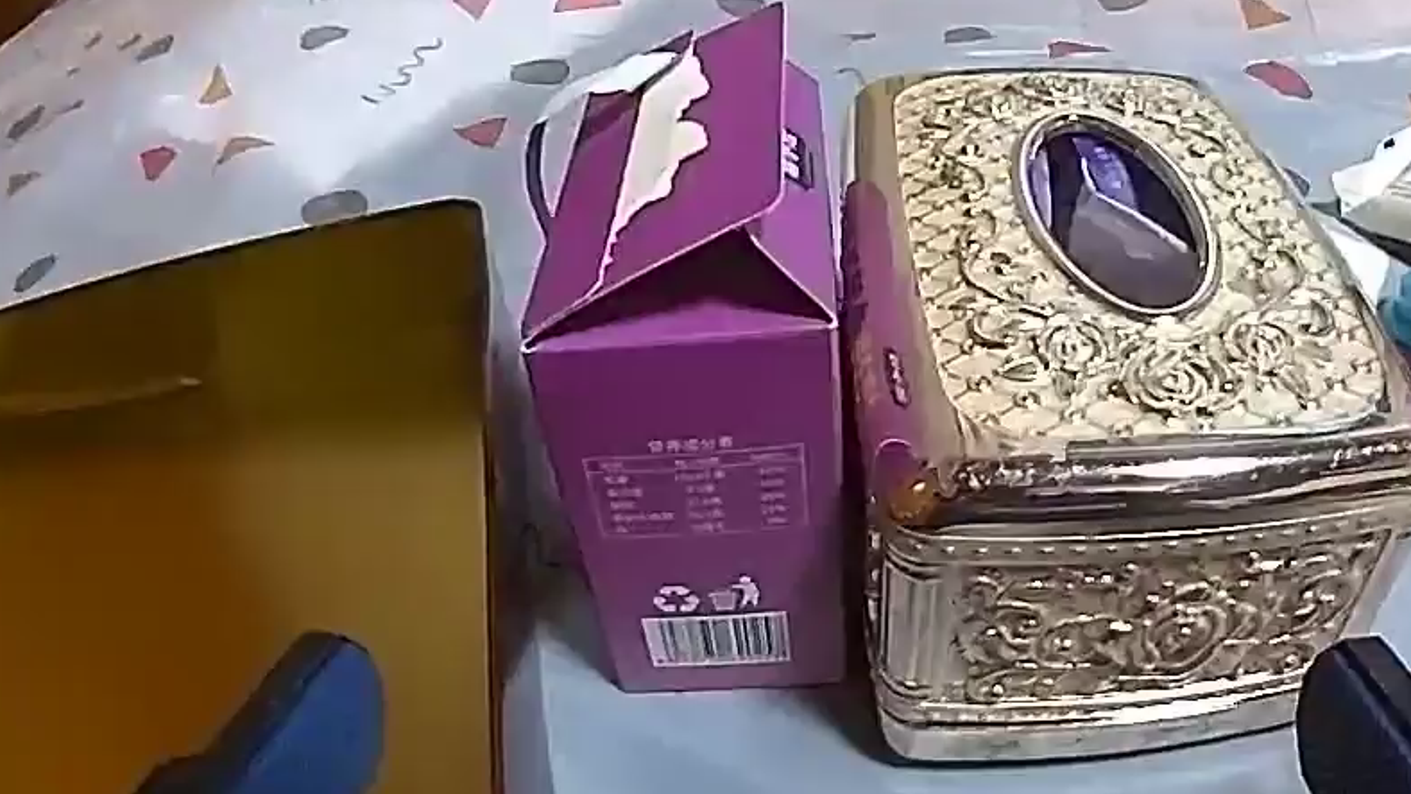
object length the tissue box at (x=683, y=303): 15 cm.
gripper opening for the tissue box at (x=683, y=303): 6 cm.
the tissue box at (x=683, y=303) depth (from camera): 20 cm.
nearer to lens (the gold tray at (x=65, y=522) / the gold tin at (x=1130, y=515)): The gold tin.
